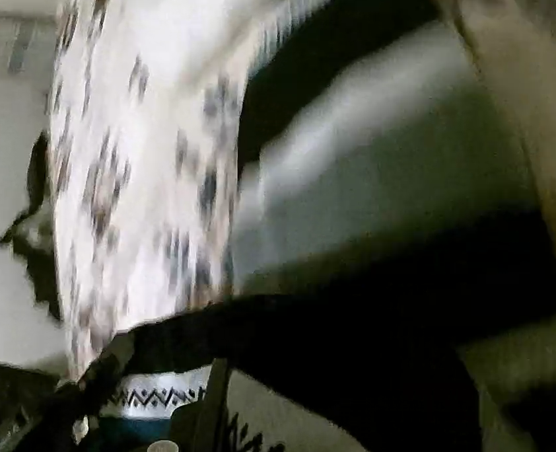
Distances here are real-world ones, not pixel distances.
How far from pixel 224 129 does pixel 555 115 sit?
0.299 metres

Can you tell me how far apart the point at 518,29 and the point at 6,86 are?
244.0 centimetres

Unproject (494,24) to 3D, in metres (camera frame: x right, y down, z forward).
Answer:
(0.132, -0.128, 0.204)

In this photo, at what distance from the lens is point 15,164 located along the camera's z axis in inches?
72.48

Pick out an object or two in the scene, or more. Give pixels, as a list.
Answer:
- striped garment (372, 163)

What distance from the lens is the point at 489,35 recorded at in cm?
20.8

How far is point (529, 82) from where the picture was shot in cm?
19.1

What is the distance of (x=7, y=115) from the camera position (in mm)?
1831

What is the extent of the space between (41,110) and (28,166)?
1.136 ft

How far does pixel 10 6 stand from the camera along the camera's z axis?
1.517 meters

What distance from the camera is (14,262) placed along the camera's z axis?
1.774 m

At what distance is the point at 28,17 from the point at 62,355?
1769 millimetres

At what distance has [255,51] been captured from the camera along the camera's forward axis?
370mm

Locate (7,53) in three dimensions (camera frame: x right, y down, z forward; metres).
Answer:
(-1.394, -0.950, 1.660)

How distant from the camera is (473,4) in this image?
8.42 inches
